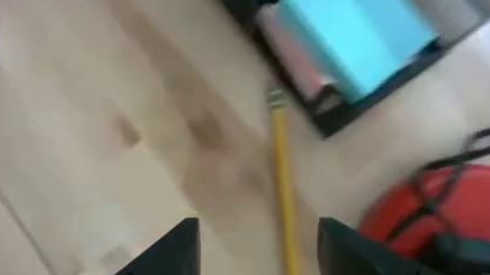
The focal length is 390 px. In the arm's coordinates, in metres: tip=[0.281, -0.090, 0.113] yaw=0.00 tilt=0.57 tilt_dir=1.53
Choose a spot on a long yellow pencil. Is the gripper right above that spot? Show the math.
Long yellow pencil: pixel (286, 236)
Spot straight below the gripper: (244, 242)
Gap right in the picture ≈ 0.024 m
Gap up in the picture ≈ 0.004 m
Picture right, in the arm's axes = (cos(yaw), sin(yaw)) = (cos(0.00), sin(0.00)) = (1.000, 0.000)
Picture up, in the arm's axes = (-sin(yaw), cos(yaw)) = (0.000, 1.000)
Move = gap right * picture right + gap up * picture up = 0.024 * (1.000, 0.000) + 0.004 * (0.000, 1.000) = (0.024, 0.004) m
New position = tip + move = (0.281, -0.090) + (0.024, 0.004) = (0.305, -0.086) m
Distance to move = sqrt(0.024^2 + 0.004^2) = 0.024 m
Lined up (within 0.02 m)? 0.024 >= 0.02, so no
